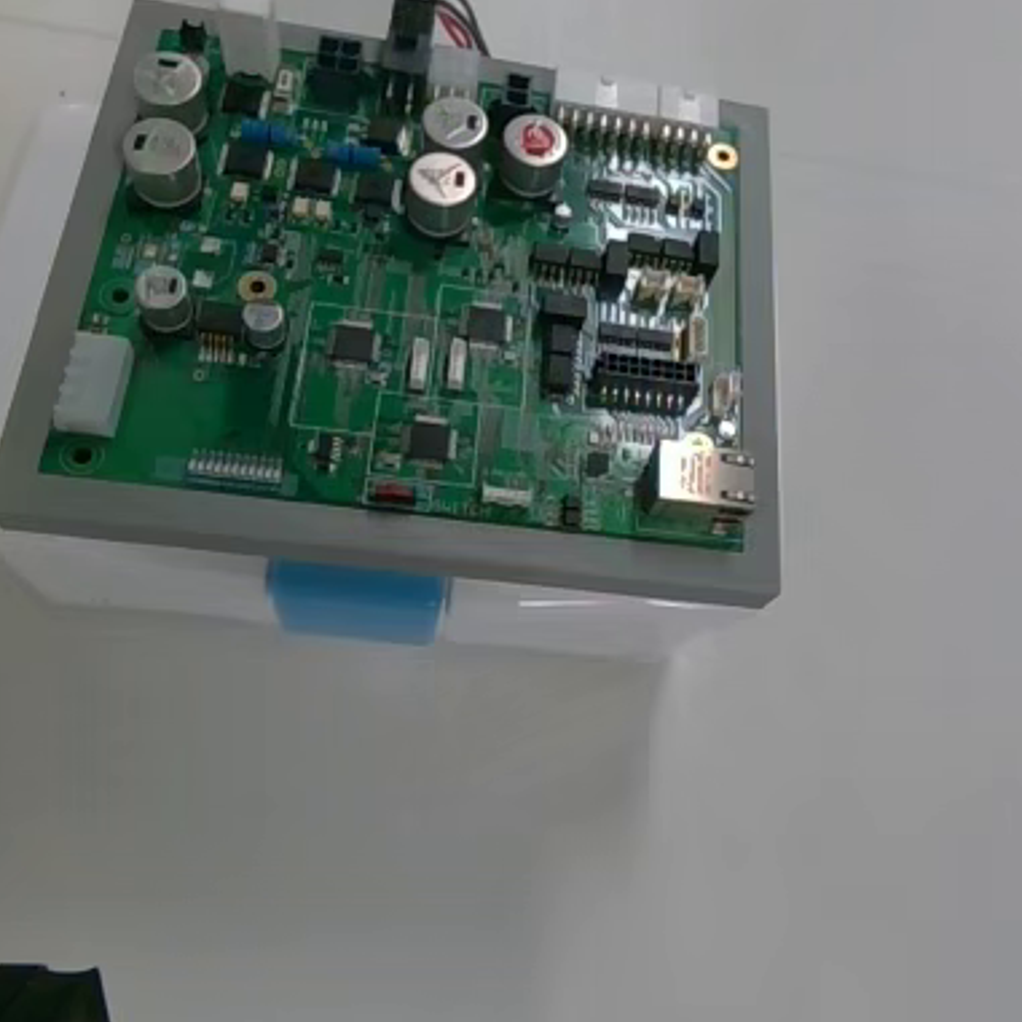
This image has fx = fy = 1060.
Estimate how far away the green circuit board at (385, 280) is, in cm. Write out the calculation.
Actual span ≈ 16.9 cm
Edges: (101, 248), (738, 321)
Span in pixels = √((738 - 101)² + (321 - 248)²) = 641 px
Distance = focal length · actual span / span in pixels = 1060 · 16.9 / 641 = 27.9 cm
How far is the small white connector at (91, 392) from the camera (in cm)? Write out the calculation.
Actual span ≈ 2.4 cm
Edges: (81, 433), (106, 337)
Span in pixels = √((106 - 81)² + (433 - 337)²) = 99 px
Distance = focal length · actual span / span in pixels = 1060 · 2.4 / 99 = 25.7 cm
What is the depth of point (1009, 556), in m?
0.446
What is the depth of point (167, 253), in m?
0.271
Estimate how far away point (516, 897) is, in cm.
36.0
